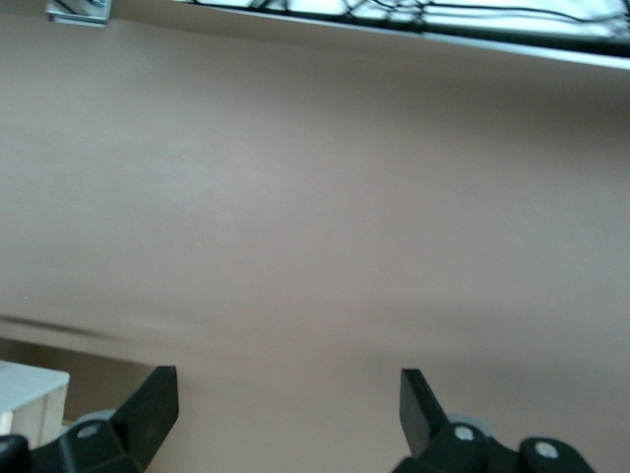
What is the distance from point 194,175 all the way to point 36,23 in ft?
0.960

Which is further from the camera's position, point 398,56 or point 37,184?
point 37,184

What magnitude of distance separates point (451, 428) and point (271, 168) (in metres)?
0.403

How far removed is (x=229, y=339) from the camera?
1.565 feet

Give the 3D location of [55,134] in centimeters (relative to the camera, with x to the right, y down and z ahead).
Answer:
(-34.2, -13.5, 49.3)

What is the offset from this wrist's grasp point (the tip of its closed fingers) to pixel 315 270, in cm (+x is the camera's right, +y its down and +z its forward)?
(0.8, -2.0, 30.5)

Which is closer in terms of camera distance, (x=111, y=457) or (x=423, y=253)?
(x=111, y=457)

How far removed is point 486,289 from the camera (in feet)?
1.487

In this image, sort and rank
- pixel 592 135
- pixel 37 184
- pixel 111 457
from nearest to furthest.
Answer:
pixel 111 457 < pixel 592 135 < pixel 37 184

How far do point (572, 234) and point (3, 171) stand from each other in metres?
0.723

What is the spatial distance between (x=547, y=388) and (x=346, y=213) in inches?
12.48

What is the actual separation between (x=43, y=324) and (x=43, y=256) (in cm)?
8.9

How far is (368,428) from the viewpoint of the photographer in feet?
1.523

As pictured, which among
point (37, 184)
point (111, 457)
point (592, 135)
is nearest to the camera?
point (111, 457)

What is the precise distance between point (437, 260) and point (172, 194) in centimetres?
33.9

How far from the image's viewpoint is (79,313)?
0.492 meters

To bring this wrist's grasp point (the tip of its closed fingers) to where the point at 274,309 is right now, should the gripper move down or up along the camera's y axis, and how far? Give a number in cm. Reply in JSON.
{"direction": "down", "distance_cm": 2.9}

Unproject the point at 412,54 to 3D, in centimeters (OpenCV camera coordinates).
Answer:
(11.5, -22.2, 45.8)

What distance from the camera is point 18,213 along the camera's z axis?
49.7 centimetres

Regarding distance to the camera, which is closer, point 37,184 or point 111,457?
point 111,457

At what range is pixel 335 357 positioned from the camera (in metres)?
0.467

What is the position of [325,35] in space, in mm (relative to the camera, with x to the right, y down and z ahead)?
(10, -248, 466)

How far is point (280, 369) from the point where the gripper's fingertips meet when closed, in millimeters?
327

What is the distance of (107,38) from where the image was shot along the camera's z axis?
19.17 inches

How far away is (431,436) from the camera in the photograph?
11.1cm

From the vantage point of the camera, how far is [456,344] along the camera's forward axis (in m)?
0.456

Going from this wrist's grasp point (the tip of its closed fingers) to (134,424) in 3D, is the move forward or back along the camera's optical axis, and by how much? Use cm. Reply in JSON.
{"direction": "back", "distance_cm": 4.9}
